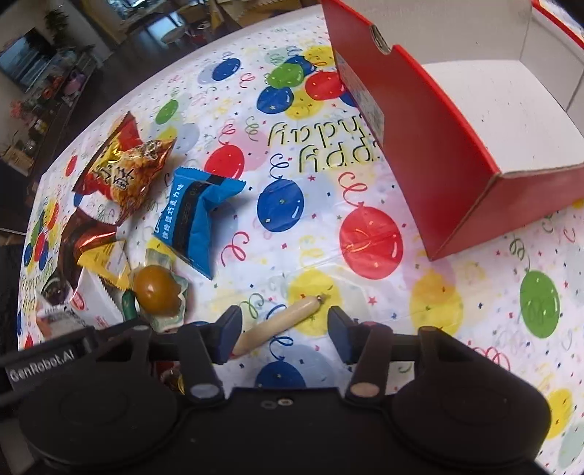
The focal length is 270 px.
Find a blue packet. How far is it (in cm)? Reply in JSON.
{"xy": [183, 228], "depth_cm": 18.9}
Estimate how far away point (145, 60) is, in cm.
207.8
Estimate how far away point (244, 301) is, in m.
0.194
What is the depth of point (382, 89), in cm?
14.3
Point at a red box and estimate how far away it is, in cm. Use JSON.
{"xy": [481, 145], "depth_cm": 7.3}
